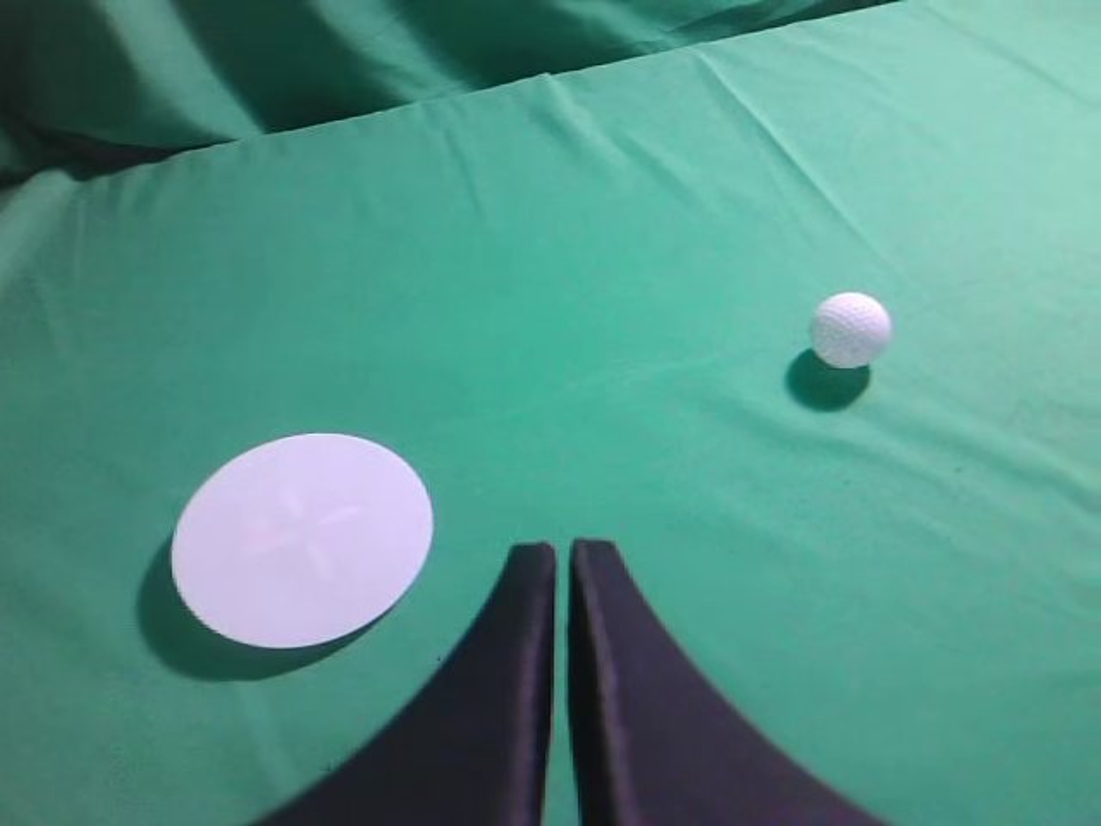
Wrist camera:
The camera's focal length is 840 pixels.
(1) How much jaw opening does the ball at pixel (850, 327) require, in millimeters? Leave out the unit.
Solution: 39
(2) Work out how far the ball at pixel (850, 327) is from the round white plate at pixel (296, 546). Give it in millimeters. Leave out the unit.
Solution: 291
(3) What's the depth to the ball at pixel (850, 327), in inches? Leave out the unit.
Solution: 16.8
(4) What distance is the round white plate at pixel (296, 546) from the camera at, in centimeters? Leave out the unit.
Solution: 39.6
